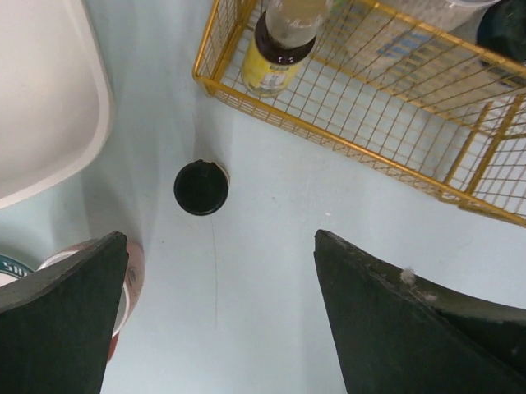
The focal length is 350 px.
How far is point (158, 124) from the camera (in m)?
0.364
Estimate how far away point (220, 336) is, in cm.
38.8
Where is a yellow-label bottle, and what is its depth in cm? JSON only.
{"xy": [273, 61], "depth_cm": 21.3}
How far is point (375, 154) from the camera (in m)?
0.241
